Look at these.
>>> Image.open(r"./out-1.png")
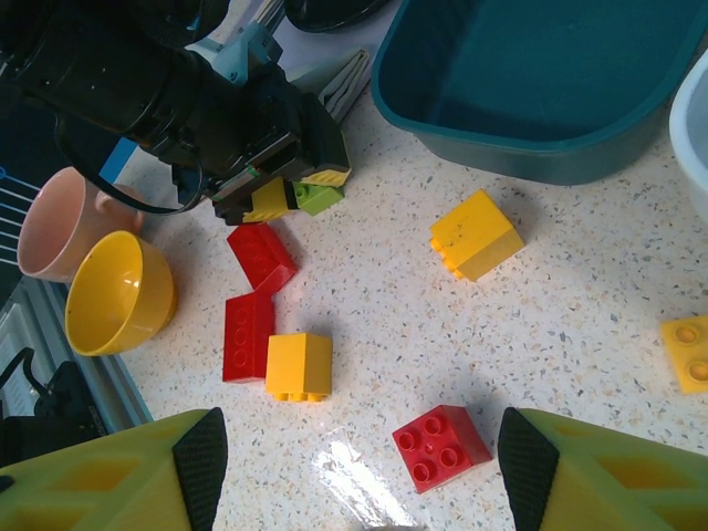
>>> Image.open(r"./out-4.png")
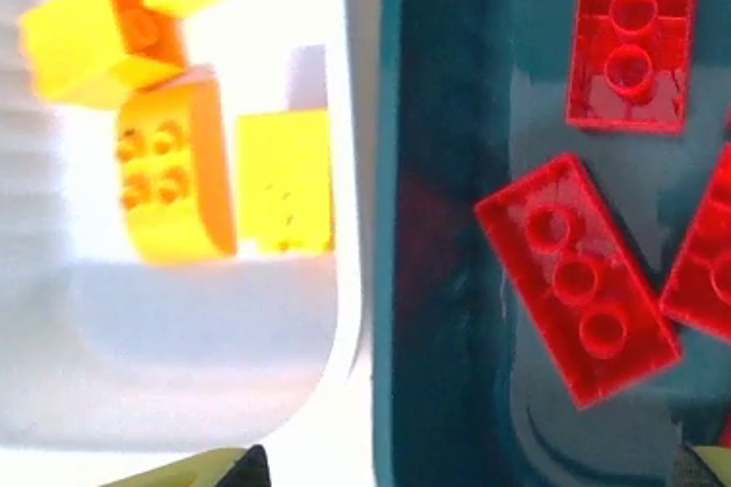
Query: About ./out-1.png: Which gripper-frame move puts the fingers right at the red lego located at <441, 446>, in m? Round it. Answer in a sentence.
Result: For the tool tip to get to the red lego located at <441, 446>, move it 0.04 m to the right, 0.10 m down and 0.08 m forward.
